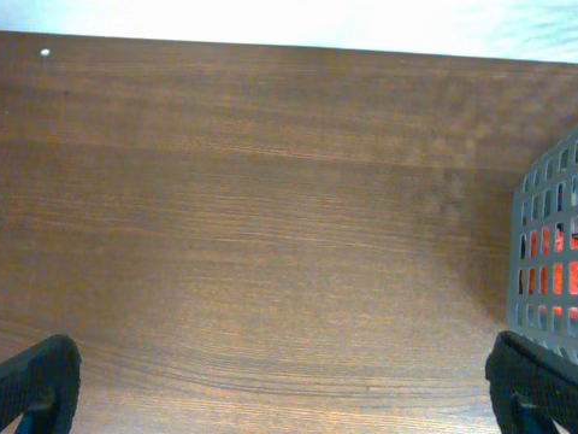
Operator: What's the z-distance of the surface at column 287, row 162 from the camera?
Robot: Somewhere near 47.0 cm.
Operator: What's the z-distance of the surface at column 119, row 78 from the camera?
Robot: 50.1 cm from the camera.
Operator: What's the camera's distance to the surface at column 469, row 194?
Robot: 45.3 cm.
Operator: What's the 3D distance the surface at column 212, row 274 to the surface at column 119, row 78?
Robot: Roughly 27.7 cm in a straight line.
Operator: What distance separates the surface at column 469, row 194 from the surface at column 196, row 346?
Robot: It comes to 35.6 cm.
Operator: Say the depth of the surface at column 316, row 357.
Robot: Maybe 42.6 cm.
